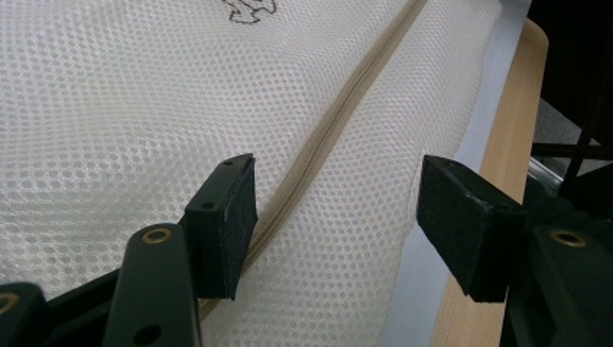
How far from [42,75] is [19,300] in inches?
5.28

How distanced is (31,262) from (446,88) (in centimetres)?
23.8

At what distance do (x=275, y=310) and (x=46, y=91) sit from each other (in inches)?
5.64

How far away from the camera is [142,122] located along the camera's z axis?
5.75 inches

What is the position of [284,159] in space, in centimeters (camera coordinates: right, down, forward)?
(-1.0, -0.6, 15.6)

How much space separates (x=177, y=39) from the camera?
17.6 cm

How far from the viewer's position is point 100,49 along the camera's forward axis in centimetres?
15.9

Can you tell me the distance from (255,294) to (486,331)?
148 mm

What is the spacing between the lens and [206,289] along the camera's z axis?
76mm

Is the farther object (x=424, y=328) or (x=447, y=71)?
(x=447, y=71)

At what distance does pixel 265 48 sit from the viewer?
184mm

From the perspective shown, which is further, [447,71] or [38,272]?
[447,71]

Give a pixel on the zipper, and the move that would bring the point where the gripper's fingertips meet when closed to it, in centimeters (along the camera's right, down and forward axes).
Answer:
(326, 136), offset (0.1, -2.6, 5.8)

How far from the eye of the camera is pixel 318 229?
0.481 ft

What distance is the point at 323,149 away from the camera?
167mm

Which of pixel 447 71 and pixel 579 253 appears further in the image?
pixel 447 71

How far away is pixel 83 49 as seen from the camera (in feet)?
0.51

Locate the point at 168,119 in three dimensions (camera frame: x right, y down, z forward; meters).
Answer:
(-0.066, -0.026, 0.151)
